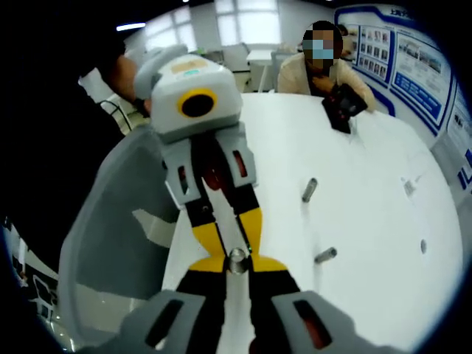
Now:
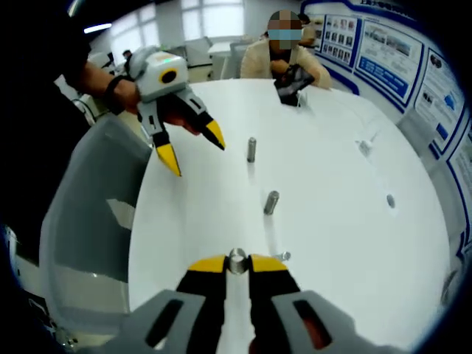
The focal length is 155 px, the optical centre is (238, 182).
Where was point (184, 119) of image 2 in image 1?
moved
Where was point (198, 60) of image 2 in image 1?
[236, 66]
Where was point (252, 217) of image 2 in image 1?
[301, 266]
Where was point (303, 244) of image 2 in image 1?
[342, 293]
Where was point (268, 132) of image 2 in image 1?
[322, 165]
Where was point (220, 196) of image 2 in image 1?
[271, 239]
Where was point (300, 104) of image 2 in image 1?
[351, 131]
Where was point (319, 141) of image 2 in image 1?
[369, 178]
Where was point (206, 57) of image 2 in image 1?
[243, 63]
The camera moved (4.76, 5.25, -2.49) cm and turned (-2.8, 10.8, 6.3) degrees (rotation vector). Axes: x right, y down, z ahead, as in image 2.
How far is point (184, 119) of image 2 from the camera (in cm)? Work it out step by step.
Match in image 1: it moved, so can't triangulate
Estimated depth ~ 23.1 cm
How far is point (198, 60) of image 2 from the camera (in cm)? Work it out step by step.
Match in image 1: (236, 66)
Lens distortion: too large to triangulate
Estimated depth ~ 311.0 cm
